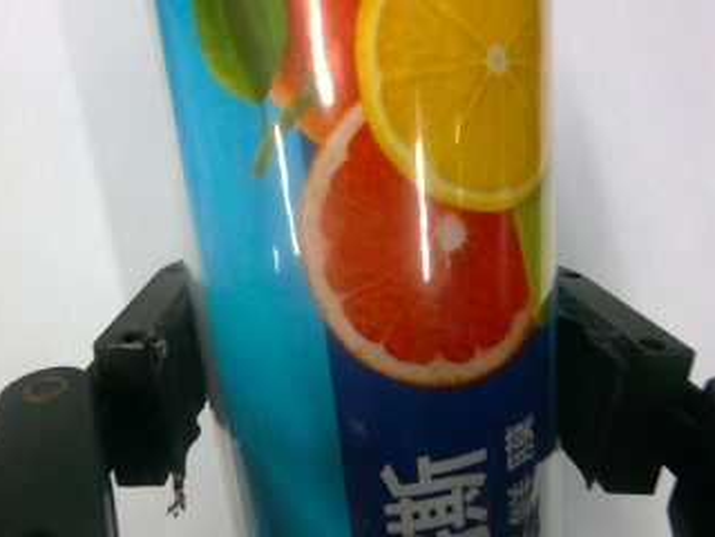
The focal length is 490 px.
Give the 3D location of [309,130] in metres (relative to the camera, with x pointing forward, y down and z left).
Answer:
(0.060, -0.017, 0.006)

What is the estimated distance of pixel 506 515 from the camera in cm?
7.2

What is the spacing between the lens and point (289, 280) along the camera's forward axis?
0.209 feet

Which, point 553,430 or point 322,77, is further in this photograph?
point 553,430

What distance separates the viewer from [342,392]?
65mm

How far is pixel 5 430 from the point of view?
55 millimetres

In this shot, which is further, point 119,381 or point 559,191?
point 559,191

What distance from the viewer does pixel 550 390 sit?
77 mm

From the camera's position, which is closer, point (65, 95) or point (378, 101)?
point (378, 101)

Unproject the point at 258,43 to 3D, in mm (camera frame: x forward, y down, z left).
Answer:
(58, -28, 12)

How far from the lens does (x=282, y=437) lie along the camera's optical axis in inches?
2.70

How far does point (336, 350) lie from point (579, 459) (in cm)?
4.8

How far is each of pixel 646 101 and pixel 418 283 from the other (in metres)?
0.15

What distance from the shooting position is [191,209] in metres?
0.07

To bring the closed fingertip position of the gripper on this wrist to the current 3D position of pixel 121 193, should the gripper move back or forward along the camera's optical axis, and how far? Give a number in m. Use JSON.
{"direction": "forward", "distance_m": 0.030}

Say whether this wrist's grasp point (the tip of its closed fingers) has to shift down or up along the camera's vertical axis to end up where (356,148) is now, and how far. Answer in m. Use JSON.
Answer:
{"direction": "up", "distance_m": 0.021}

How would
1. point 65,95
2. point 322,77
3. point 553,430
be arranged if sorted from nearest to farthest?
point 322,77
point 553,430
point 65,95

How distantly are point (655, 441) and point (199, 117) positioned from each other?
0.08 metres

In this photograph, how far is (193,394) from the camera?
80mm

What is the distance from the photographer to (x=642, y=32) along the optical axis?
17.1 cm

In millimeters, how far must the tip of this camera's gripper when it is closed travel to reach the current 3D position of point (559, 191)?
92

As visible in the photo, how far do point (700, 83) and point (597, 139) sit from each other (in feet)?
0.14

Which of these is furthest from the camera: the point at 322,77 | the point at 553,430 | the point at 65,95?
the point at 65,95

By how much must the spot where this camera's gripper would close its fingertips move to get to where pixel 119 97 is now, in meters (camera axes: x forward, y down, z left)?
(0.030, -0.059, 0.072)

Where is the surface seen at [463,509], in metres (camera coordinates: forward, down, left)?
(0.069, 0.034, -0.015)
